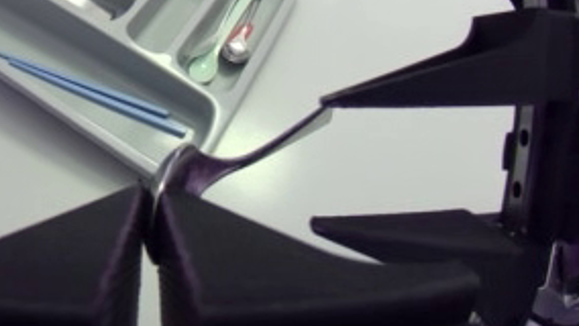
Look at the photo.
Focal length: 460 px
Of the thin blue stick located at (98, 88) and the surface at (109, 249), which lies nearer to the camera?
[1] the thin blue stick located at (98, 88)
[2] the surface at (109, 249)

[2]

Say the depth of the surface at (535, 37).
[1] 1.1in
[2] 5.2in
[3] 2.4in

[2]

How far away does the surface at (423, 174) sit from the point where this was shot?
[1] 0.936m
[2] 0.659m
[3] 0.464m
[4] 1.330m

[3]

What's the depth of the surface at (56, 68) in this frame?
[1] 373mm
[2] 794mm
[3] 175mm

[1]

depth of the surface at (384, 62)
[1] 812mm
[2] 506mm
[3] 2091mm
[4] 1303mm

[2]

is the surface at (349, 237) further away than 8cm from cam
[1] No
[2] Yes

[2]

